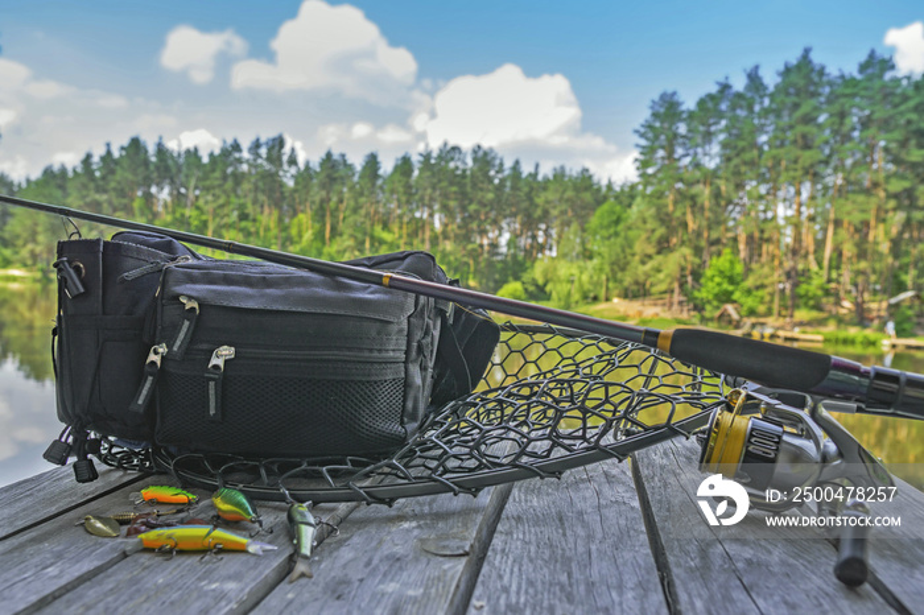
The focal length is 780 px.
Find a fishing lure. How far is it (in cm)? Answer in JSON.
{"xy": [201, 540], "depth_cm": 47.6}
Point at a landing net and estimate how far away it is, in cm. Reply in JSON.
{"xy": [491, 424], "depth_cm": 62.4}
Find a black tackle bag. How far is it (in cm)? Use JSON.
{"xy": [252, 351], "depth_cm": 58.9}
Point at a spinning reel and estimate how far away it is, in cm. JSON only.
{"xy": [797, 462], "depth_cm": 50.4}
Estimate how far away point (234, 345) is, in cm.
59.0
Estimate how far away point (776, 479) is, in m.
0.511
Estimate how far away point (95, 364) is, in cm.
60.2
